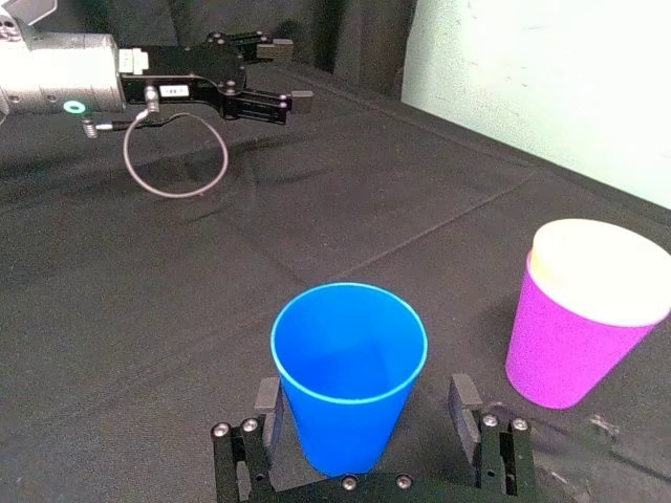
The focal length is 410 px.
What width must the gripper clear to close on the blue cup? approx. 61 mm
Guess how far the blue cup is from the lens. approx. 210 mm
